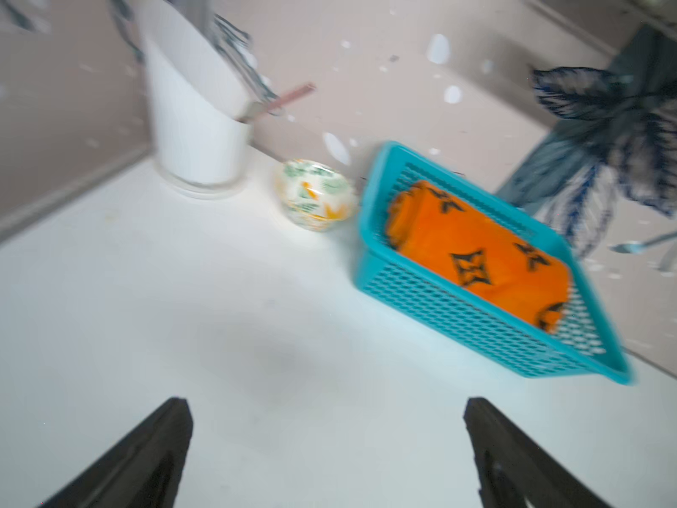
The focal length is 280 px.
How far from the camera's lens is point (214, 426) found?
0.777 feet

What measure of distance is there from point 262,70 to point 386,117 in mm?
216

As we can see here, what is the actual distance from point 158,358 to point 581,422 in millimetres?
523

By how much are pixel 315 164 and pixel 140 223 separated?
24.4 cm

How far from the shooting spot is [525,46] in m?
0.38

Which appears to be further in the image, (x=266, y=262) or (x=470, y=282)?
(x=470, y=282)

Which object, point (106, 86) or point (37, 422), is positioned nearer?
point (37, 422)

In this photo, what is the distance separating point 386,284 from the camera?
353mm

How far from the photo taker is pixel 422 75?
420 mm

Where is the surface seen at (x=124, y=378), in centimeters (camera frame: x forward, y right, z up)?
(23.2, -17.7, -9.6)

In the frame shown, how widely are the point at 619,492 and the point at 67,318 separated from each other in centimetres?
61.8

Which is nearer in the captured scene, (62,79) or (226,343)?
(226,343)

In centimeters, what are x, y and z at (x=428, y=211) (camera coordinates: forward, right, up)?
(40.5, 12.6, 5.6)

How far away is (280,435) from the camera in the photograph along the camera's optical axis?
9.90 inches

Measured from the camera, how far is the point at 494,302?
404 millimetres

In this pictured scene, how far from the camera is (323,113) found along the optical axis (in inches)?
18.91

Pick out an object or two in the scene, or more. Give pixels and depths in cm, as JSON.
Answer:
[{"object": "basket", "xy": [456, 325], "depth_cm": 36.7}, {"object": "pillowcase", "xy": [478, 251], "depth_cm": 40.7}]

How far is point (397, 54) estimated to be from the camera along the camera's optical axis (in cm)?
41.2
